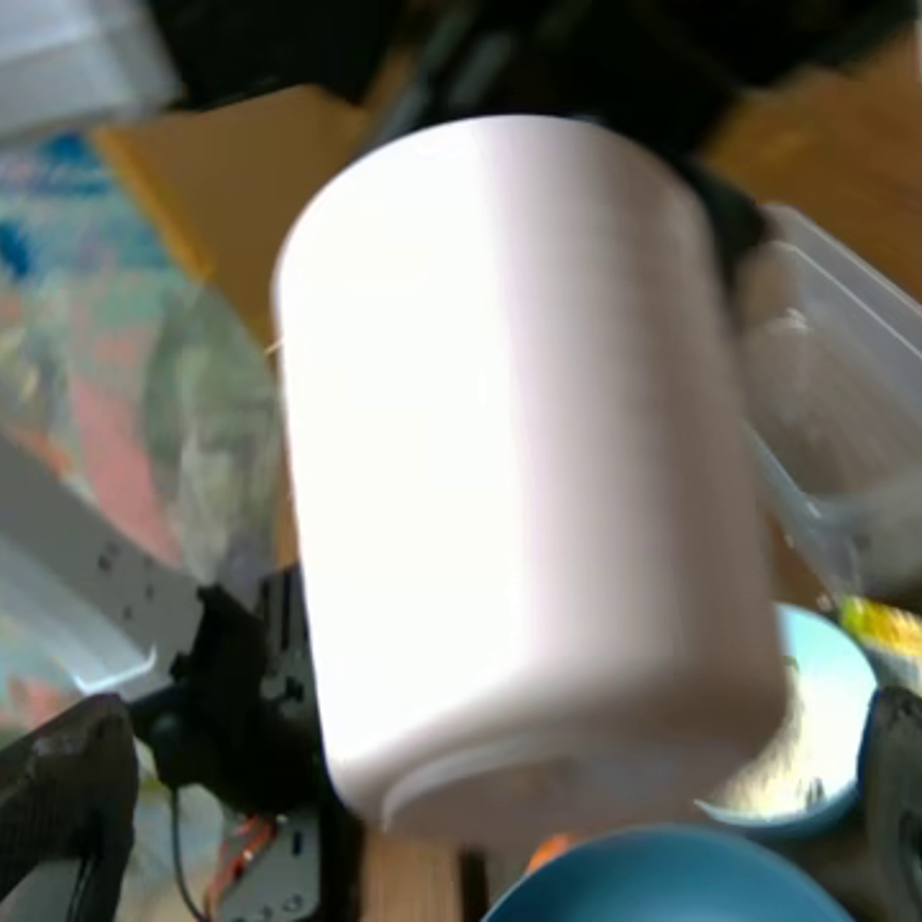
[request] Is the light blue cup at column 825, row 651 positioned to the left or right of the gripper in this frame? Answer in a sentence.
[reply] For alignment with the light blue cup at column 825, row 651, the direction of travel is right.
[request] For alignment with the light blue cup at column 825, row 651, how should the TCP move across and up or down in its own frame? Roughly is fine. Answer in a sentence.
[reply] In the gripper's own frame, pointing the fingers straight at the light blue cup at column 825, row 651 calls for a shift of 165 millimetres to the right and 198 millimetres down.
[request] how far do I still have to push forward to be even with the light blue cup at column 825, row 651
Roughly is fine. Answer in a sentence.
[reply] Moving straight along its axis, the tool tip reaches the level of the light blue cup at column 825, row 651 after 277 millimetres.
